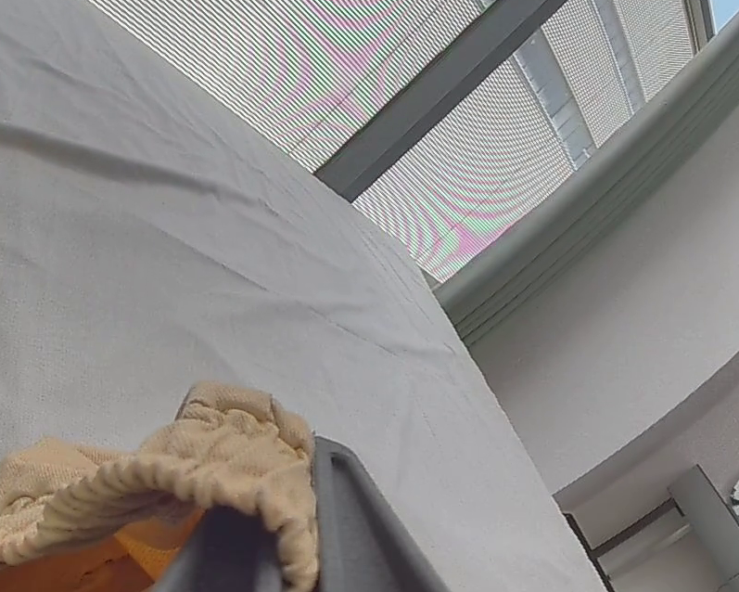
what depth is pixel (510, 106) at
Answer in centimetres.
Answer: 155.4cm
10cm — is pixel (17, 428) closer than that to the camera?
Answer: Nope
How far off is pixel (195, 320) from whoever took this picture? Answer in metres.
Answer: 0.479m
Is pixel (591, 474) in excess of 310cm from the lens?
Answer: Nope
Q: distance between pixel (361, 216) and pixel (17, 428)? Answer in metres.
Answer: 1.319m
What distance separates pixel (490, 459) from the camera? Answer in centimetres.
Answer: 97.5cm
